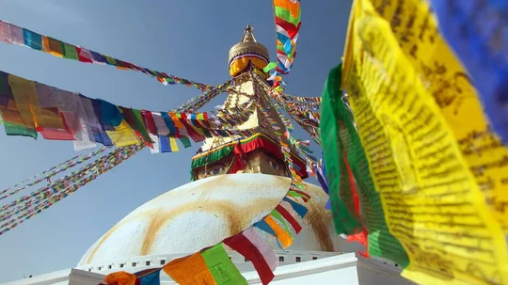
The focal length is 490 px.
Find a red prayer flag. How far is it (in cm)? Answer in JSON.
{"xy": [251, 256], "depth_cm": 252.6}
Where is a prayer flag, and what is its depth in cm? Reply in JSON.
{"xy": [227, 278], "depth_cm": 235.9}
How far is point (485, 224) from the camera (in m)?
1.063
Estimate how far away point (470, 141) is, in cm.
113.9
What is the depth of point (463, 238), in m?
1.100
